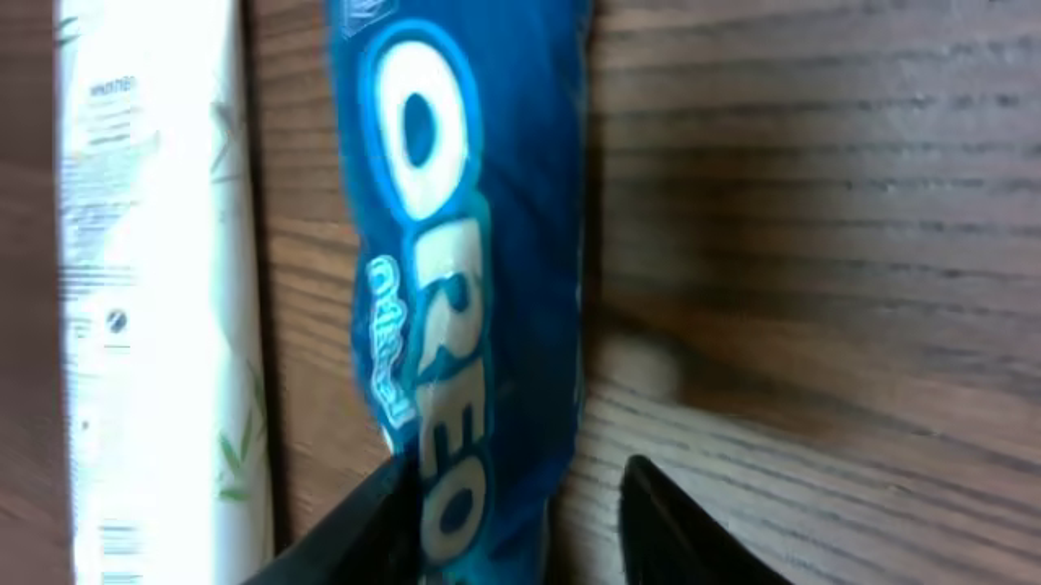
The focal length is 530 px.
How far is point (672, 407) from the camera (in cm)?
11.4
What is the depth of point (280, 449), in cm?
16.8
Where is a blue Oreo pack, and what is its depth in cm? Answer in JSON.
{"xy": [461, 70], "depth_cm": 8.4}
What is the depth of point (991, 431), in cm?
9.1
